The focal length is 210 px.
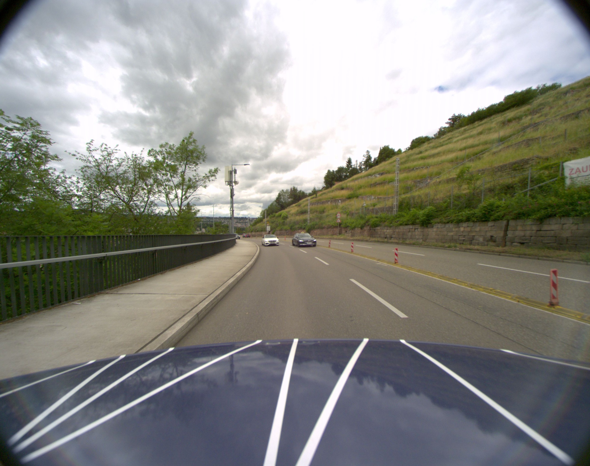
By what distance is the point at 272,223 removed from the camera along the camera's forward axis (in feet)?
239

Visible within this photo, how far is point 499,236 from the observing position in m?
11.2

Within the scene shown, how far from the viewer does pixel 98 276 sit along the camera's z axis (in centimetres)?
473

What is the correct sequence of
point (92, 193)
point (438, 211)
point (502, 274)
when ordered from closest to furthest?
point (502, 274), point (92, 193), point (438, 211)

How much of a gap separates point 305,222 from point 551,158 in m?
39.3

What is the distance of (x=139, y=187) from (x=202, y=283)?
22.8 ft

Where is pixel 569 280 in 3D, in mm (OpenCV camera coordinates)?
(7925, 1316, 6011)

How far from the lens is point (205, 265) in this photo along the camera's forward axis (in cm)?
949

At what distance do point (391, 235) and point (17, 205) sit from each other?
75.4 ft

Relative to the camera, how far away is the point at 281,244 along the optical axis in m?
27.4

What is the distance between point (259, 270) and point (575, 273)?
11231 millimetres

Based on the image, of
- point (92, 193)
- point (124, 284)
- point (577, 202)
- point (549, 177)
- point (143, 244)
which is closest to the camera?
point (124, 284)

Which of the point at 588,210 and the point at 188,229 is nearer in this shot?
the point at 588,210

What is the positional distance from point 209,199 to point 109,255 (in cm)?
737

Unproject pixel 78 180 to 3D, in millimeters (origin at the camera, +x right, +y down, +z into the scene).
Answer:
(-9142, -2292, 8713)

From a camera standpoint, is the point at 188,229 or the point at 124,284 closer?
the point at 124,284

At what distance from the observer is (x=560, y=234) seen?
8.77 meters

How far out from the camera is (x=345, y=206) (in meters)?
43.3

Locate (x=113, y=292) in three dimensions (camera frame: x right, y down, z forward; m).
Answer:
(-4.51, 1.40, 5.11)

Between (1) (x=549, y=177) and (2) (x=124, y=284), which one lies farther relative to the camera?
(1) (x=549, y=177)

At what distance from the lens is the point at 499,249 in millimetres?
10978

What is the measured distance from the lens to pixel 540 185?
37.1 feet

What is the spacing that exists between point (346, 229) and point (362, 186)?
23.8 m
